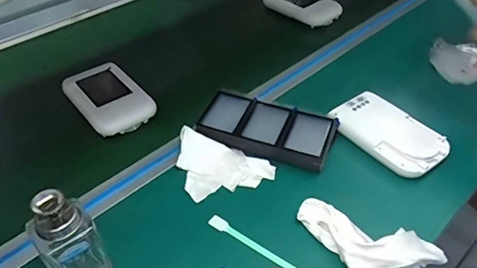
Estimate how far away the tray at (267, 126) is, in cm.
57.6
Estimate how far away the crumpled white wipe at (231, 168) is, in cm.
53.2
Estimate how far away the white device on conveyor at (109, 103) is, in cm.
63.1
